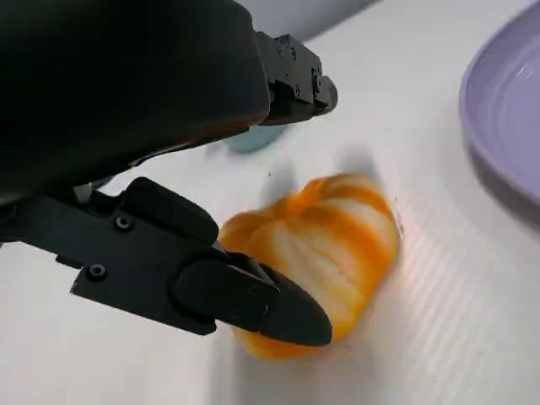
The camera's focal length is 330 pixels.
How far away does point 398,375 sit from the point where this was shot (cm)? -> 13.5 cm
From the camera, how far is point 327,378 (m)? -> 0.148 m
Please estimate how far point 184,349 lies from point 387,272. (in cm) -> 13.1 cm
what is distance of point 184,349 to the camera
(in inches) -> 8.0 in
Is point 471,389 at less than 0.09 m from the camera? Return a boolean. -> false
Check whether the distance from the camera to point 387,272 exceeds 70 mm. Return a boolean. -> true
